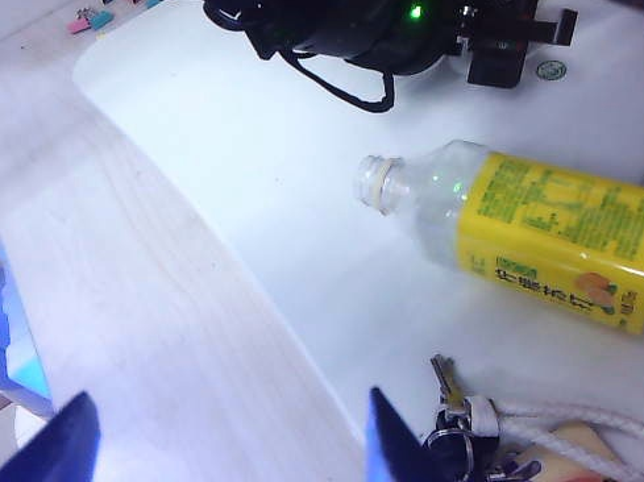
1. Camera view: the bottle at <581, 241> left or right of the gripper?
Right.
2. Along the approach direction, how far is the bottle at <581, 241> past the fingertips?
Around 14.1 centimetres.
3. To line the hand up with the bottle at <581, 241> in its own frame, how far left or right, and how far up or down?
Right by 12.9 centimetres, down by 8.0 centimetres.
